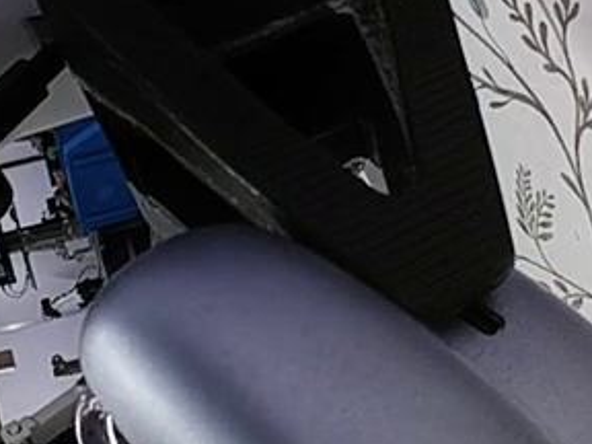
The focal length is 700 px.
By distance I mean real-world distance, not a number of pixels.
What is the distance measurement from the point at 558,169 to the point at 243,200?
0.141 m

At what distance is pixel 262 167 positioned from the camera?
0.086 m

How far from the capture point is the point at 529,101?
205 mm

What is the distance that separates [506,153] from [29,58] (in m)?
0.154

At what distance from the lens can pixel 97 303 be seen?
7.2 centimetres

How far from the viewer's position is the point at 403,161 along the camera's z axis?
3.62 inches

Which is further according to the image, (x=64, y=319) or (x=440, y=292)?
(x=64, y=319)

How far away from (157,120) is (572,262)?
0.509 feet

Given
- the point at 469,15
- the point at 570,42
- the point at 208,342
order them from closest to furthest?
the point at 208,342
the point at 570,42
the point at 469,15

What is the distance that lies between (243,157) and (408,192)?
21 millimetres

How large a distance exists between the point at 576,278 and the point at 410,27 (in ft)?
0.454

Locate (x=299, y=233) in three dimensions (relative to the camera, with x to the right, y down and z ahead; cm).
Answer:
(0.0, 0.1, 8.5)

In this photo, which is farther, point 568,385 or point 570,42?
point 570,42

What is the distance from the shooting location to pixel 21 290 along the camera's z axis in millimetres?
3506

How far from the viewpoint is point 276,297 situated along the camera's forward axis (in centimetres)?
6.4

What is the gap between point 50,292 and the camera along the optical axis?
3.526m

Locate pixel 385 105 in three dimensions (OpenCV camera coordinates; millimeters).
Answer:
(13, -17, 103)

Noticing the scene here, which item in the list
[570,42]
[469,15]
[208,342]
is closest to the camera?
[208,342]

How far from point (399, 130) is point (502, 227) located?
0.020 metres

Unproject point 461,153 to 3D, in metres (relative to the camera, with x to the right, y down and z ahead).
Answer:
(0.021, -0.008, 0.087)

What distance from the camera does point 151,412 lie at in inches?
2.47

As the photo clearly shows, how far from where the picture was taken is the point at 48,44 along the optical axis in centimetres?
13.7
